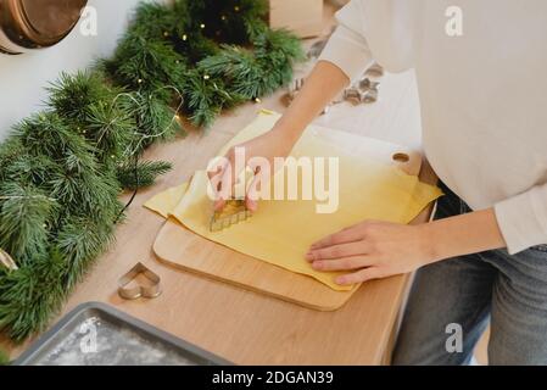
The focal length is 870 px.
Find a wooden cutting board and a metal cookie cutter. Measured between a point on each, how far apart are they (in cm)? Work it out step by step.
Wooden cutting board: pixel (263, 272), depth ≈ 114.9 cm
Metal cookie cutter: pixel (139, 288), depth ≈ 112.3 cm
Offset across the image ≈ 16.1 cm
Depth offset = 114.9 − 112.3 = 2.6 cm
Straight-line distance = √(offset across the image² + depth offset²) = √(16.1² + 2.6²) = 16.3 cm
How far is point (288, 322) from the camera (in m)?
1.090
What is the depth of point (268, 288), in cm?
112.6
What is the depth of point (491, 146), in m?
1.179
